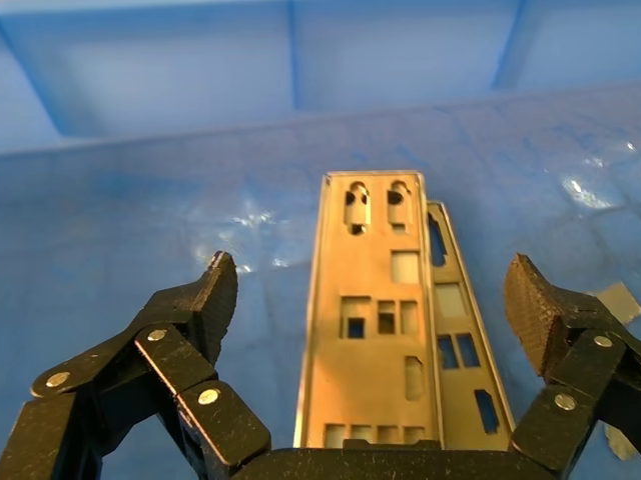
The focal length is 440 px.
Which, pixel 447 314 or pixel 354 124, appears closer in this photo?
pixel 447 314

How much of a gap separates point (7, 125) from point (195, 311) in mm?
181

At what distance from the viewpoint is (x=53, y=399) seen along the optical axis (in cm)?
8.8

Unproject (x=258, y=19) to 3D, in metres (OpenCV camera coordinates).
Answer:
(-0.029, -0.106, 0.211)

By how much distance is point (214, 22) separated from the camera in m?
0.209

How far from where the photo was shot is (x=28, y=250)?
0.664ft

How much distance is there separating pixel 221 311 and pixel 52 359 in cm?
8.1

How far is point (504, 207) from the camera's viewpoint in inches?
8.49

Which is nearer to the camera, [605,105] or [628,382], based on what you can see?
[628,382]

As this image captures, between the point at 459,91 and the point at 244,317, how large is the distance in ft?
0.618

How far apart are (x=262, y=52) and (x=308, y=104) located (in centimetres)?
4.0

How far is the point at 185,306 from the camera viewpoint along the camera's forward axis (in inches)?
4.80

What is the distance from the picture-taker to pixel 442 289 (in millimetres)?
183

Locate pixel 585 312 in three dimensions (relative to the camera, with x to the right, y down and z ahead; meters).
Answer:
(0.073, 0.020, 0.115)

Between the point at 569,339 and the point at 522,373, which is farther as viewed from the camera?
the point at 522,373

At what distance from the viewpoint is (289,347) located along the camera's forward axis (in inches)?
6.78

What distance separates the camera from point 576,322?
111 mm

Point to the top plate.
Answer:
(371, 321)
